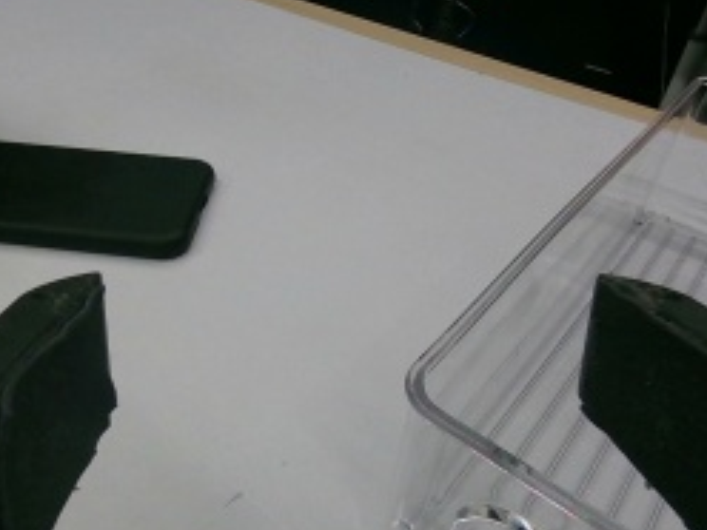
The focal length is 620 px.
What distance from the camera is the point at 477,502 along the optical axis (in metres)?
0.128

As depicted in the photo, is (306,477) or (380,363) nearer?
(306,477)

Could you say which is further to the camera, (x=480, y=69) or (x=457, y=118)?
(x=480, y=69)

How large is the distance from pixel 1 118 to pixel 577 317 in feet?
1.099

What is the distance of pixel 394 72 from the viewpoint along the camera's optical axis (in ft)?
1.545

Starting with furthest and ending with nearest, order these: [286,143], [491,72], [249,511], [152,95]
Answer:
[491,72]
[152,95]
[286,143]
[249,511]

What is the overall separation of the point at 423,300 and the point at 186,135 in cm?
18.5

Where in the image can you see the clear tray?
(688, 269)

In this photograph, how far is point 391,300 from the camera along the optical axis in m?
0.263

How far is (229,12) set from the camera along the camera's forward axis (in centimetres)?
55.1

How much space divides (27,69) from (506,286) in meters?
0.398

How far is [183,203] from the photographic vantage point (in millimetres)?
285

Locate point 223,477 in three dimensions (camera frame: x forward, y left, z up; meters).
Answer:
(0.187, 0.040, -0.065)

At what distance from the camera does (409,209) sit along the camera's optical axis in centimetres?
32.1

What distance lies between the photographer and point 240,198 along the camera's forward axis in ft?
1.028

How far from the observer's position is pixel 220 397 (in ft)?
0.694

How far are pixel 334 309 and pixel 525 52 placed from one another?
196.4 cm

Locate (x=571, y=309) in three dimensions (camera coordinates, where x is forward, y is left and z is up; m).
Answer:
(0.268, -0.090, -0.019)
